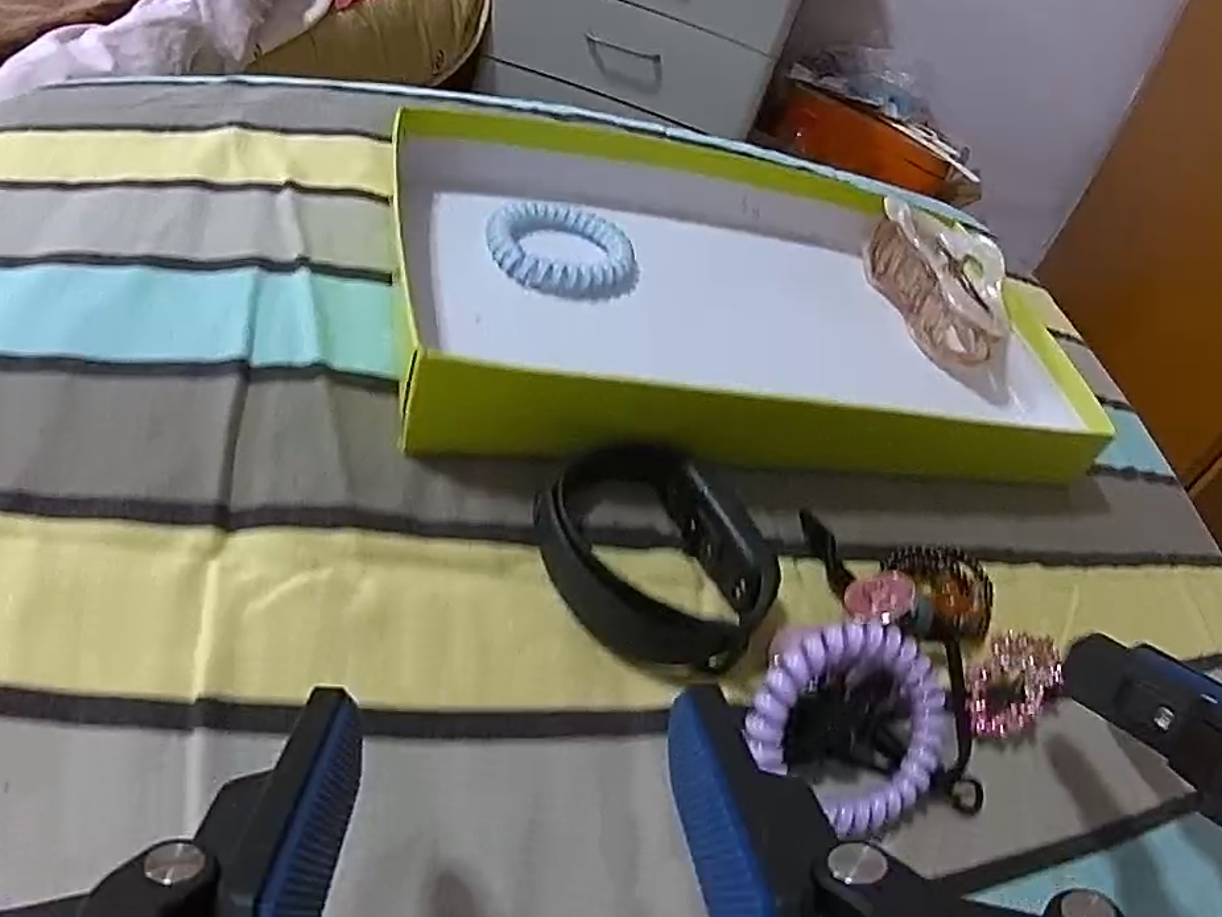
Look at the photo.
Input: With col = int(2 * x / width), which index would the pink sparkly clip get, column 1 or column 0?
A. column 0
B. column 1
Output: B. column 1
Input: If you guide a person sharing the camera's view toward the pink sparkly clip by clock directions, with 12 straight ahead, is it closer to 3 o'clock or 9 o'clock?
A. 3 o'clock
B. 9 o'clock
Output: A. 3 o'clock
